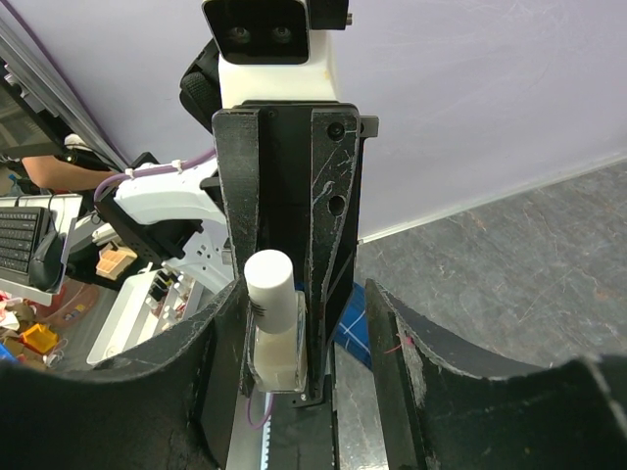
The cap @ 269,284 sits 11.9 centimetres from the camera.
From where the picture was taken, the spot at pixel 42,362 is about 246.9 centimetres away.
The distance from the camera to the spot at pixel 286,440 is 63.4 centimetres.
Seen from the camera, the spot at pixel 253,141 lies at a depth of 17.4 centimetres.
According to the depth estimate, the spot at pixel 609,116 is 73.0 centimetres from the camera.
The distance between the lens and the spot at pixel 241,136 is 17.3 centimetres.
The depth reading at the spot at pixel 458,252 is 74.2 centimetres.
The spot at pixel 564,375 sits 3.7 centimetres from the camera.
